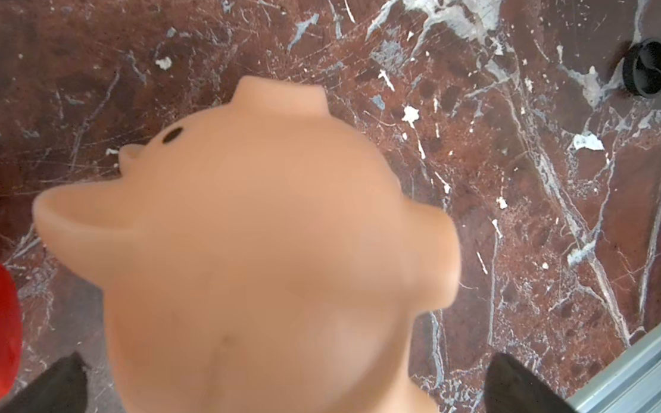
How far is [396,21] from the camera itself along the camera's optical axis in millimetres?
202

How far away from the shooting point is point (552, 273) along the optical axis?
0.284 m

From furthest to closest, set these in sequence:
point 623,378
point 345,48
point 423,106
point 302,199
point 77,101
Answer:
point 623,378, point 423,106, point 345,48, point 77,101, point 302,199

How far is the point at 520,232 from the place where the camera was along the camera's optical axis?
0.266 metres

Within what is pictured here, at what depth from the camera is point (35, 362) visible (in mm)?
167

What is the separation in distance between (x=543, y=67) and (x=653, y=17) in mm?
98

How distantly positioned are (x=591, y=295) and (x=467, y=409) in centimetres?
11.3

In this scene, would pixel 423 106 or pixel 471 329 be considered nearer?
pixel 423 106

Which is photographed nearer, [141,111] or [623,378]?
[141,111]

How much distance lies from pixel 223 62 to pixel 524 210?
19.9 cm

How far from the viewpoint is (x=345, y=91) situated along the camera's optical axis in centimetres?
19.9

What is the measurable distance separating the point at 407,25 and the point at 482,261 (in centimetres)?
13.8

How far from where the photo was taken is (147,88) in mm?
161

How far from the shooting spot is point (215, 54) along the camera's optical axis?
16.9 cm

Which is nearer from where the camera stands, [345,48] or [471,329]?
[345,48]

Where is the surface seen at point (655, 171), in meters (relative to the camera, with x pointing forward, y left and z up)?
(0.307, -0.224, 0.026)

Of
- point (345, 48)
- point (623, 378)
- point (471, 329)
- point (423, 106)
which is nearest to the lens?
point (345, 48)

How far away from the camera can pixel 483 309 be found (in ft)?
0.871

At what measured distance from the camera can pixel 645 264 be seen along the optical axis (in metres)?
0.320

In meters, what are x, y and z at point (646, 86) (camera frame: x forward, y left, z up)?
(0.283, -0.206, 0.076)

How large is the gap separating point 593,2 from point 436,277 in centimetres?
23.6

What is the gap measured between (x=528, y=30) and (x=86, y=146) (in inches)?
9.57

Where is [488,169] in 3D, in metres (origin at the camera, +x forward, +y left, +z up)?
(0.246, -0.090, 0.022)
